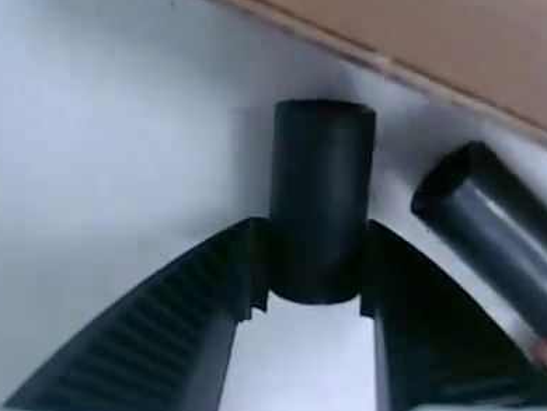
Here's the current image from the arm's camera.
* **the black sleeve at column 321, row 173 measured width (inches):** 0.7
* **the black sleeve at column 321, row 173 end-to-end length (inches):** 1.4
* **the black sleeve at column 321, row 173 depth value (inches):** 4.1
